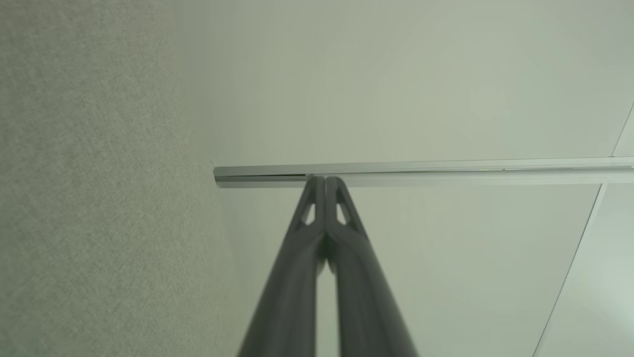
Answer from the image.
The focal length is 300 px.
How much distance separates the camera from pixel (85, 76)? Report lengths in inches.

8.0 inches

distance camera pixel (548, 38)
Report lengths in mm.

586 millimeters

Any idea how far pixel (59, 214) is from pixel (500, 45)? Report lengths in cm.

75.0 centimeters

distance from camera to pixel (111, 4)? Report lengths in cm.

22.9 centimeters

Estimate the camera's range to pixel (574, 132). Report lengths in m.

0.683 meters

